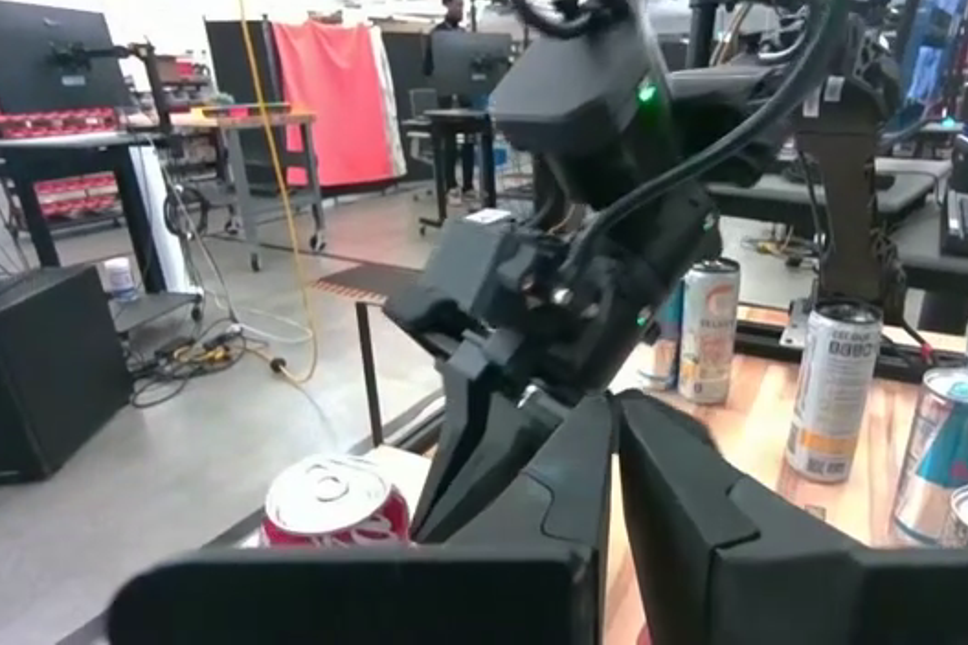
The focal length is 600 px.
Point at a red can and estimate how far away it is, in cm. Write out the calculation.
Location: (337, 506)
Opposite edges: (267, 500), (405, 500)
Apparent span = 405 - 267 = 138 px
Physical span: about 5.8 cm
Distance = focal length * physical span / apparent span = 600 * 5.8 / 138 = 25.2 cm
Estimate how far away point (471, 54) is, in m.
4.238
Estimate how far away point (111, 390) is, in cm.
233.1
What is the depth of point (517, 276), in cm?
21.8
